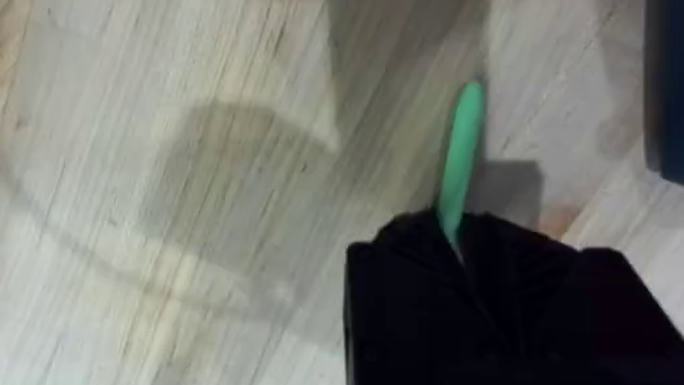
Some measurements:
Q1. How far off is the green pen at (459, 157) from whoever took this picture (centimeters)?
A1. 19.2 centimeters

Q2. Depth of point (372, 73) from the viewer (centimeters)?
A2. 18.4 centimeters

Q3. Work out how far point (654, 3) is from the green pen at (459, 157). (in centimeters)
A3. 8.9 centimeters

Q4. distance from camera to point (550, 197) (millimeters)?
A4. 208 millimeters

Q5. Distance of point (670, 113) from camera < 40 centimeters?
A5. yep

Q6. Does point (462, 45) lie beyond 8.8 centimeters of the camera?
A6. yep

